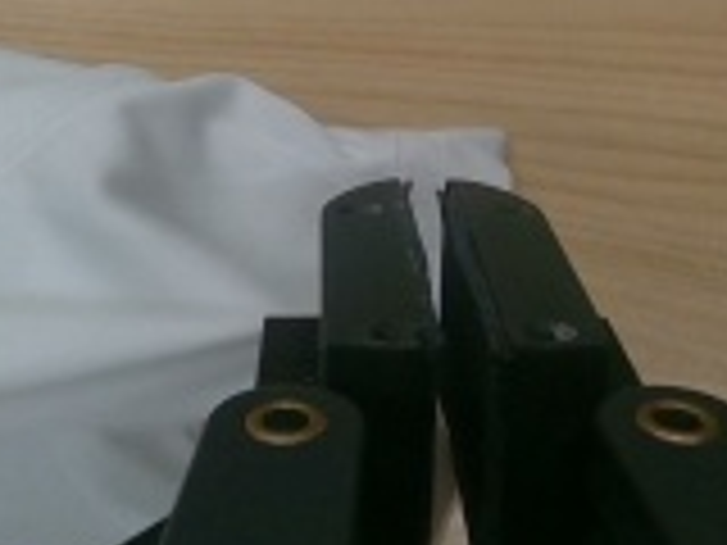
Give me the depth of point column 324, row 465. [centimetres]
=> Around 6.9 centimetres
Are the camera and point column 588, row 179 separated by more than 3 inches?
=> Yes
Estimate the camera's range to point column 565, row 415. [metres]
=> Around 0.077 metres
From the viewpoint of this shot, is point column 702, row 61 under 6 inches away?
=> No
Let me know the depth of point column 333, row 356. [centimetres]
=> Around 7.9 centimetres
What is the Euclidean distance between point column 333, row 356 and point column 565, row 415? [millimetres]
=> Around 19 millimetres
